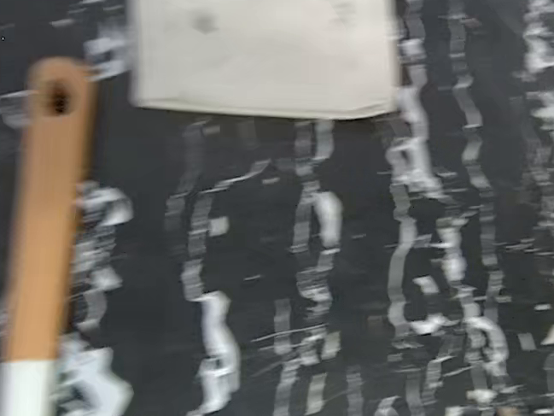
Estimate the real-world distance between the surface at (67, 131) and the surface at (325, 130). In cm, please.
11.6

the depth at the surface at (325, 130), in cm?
32.3

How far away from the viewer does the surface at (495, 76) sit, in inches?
13.4

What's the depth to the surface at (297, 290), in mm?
305

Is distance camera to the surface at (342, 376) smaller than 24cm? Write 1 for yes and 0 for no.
0

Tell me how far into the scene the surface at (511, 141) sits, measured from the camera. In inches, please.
13.1

